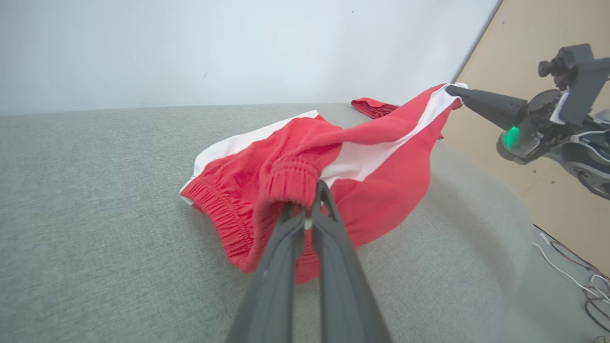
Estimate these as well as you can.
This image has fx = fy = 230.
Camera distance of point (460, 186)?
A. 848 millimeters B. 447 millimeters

B

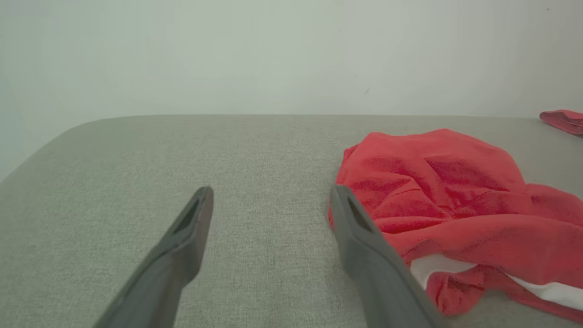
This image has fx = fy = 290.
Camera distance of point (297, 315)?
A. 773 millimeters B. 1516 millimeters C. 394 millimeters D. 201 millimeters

D

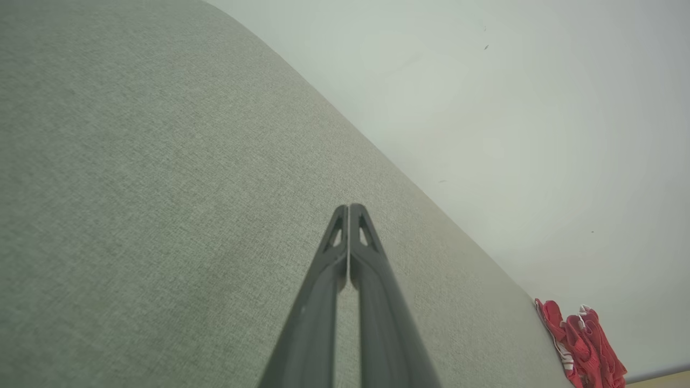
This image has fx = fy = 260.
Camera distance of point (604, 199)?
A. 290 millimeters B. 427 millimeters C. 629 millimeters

C

